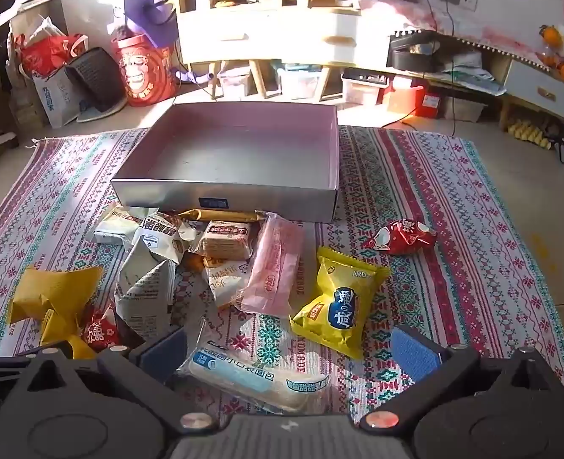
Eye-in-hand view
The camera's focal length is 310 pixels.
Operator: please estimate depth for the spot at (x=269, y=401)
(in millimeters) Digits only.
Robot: 182
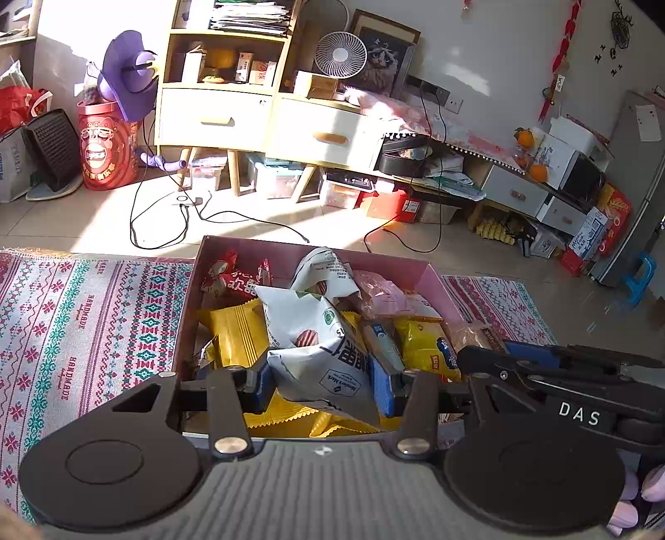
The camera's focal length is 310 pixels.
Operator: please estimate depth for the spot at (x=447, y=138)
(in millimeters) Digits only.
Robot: 996
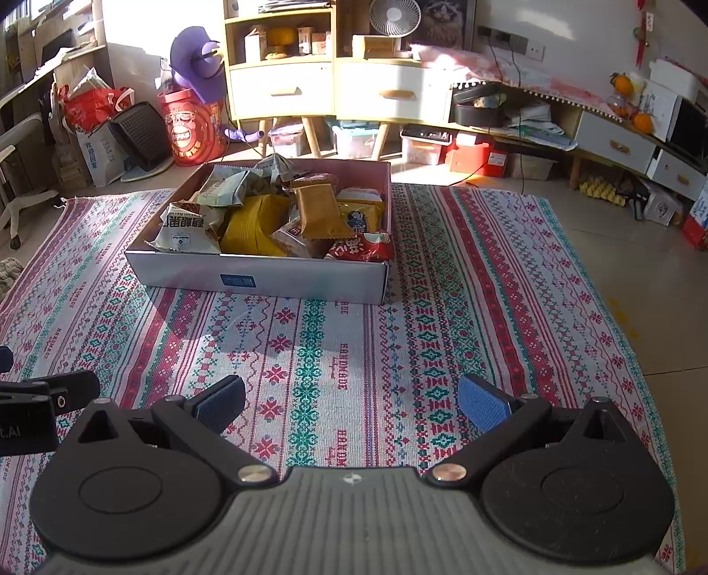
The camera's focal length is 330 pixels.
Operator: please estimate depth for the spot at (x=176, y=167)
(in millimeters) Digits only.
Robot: 1176
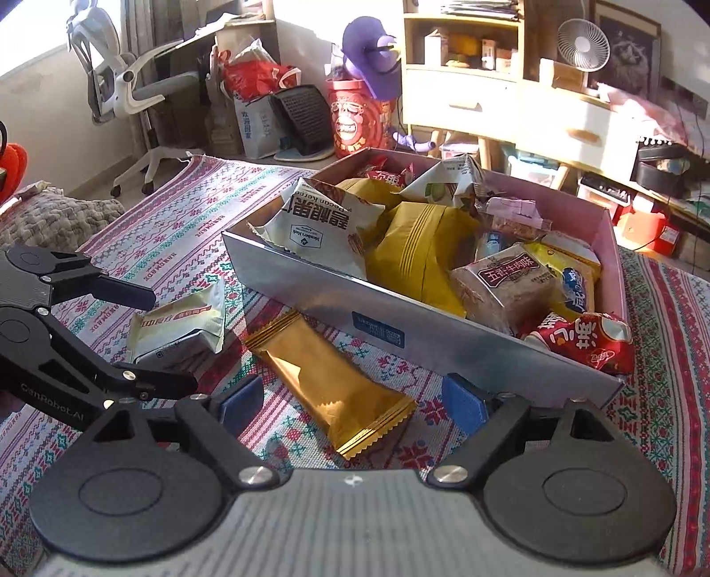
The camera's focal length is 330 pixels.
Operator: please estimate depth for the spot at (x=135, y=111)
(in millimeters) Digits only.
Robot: 1001
